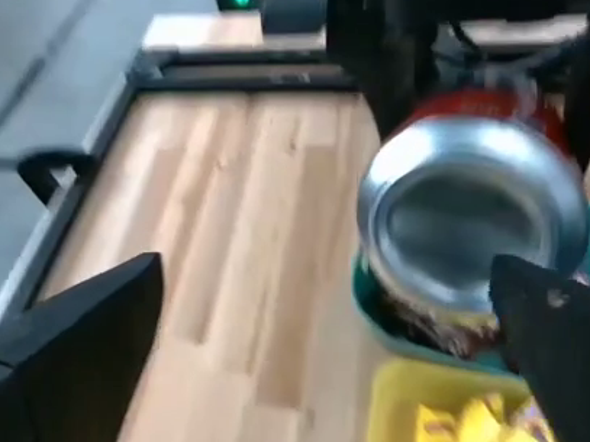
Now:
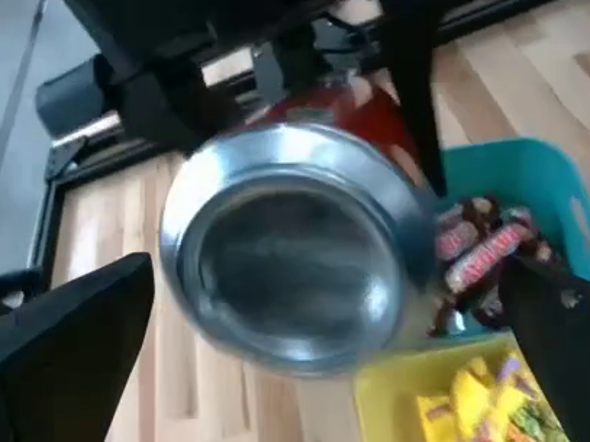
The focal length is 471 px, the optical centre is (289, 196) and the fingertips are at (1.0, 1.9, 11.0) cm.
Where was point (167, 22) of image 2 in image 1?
out of view
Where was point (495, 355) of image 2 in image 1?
[513, 398]
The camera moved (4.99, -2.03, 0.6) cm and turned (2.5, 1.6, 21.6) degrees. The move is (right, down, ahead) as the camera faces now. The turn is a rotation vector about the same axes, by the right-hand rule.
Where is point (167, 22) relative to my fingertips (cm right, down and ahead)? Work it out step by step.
In image 1: out of view, so can't triangulate
Depth by eye: about 11.2 cm
Right of the camera = (x - centre x) * depth / focal length = (167 - 289) * 11.2 / 471 = -2.9 cm
Down from the camera = (y - centre y) * depth / focal length = (22 - 196) * 11.2 / 471 = -4.1 cm
From the fingertips = (right, down, depth) - fingertips = (-2.9, -4.1, 11.2) - (1.0, 1.9, 11.0) = (-3.9, -6.0, 0.2) cm
Between the fingers? no
